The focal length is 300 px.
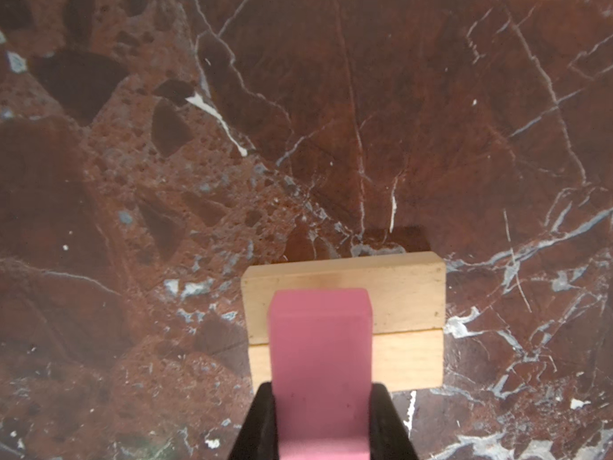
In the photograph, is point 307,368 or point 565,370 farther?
point 565,370

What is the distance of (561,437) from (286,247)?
0.158 m

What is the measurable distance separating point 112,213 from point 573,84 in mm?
181

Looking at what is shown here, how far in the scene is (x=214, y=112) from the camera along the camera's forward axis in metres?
0.113

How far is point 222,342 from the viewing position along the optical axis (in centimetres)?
13.2

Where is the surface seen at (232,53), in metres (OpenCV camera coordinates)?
(-0.026, -0.058, 0.109)

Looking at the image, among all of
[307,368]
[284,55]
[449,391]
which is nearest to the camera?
[307,368]

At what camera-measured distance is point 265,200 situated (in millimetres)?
119

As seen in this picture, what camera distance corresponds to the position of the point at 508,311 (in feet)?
0.402

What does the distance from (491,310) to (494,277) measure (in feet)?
0.046

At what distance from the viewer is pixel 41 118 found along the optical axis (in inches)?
4.62

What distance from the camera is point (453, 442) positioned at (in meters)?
0.137

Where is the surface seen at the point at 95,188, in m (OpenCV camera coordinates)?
(-0.079, -0.014, 0.121)

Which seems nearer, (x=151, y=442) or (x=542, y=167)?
(x=542, y=167)

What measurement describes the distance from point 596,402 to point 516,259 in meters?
0.083

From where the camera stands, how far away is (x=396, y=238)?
11.9cm

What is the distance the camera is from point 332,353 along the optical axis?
0.082 m

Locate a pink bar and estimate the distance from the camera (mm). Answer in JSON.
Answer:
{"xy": [319, 359], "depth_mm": 83}
